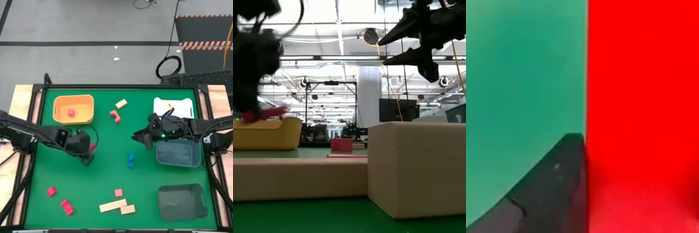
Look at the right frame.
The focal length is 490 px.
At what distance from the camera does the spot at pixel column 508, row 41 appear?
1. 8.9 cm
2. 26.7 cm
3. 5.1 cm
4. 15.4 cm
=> 4
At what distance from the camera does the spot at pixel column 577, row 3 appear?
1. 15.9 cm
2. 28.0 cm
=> 1
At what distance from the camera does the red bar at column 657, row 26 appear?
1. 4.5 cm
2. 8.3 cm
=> 2
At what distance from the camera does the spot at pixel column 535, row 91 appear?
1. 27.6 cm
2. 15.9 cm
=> 2
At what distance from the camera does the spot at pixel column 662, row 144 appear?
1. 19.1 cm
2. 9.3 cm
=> 2
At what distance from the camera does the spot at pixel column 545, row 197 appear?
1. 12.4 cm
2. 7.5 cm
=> 2
